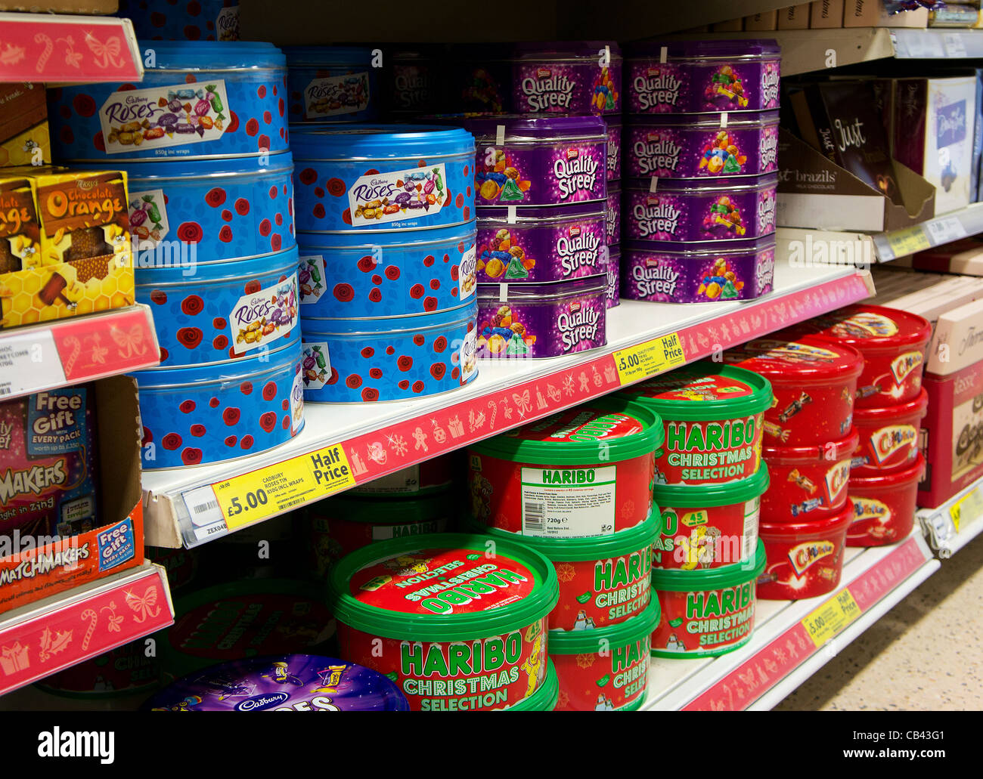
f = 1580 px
the depth at the yellow price label seen at (x=283, y=486)? Use m.
Roughly 1.41 m
What's the depth to the green plastic lid seen at (x=452, y=607)? Use m.
Roughly 1.57 m
Of the point at (x=748, y=259) and the point at (x=441, y=418), which has the smaller depth?
The point at (x=441, y=418)
Please compute the straight-line distance between the yellow price label seen at (x=283, y=486) and the supermarket shelf seen at (x=472, y=405). Use m.
Roughly 0.25 m
